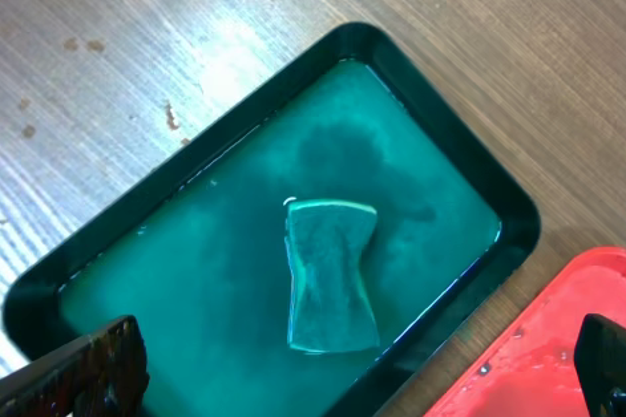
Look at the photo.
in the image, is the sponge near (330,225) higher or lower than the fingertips higher
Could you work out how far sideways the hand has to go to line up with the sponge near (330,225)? left by 0.8 in
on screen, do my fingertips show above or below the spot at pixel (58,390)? above
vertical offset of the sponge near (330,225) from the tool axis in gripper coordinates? down by 2.5 in
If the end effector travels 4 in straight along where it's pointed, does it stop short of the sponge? yes
